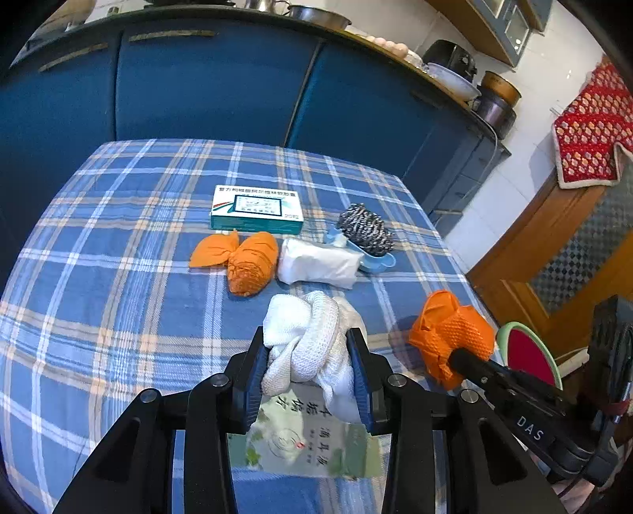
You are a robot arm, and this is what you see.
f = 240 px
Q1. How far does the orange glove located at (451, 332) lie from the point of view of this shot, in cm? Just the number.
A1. 16.1

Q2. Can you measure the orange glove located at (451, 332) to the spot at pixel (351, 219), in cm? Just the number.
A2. 14.3

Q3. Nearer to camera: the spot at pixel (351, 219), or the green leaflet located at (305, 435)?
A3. green leaflet located at (305, 435)

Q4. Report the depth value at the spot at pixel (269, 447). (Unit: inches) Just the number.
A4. 4.0

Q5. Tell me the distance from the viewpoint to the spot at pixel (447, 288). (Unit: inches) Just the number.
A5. 10.6

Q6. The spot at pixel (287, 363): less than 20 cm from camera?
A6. yes

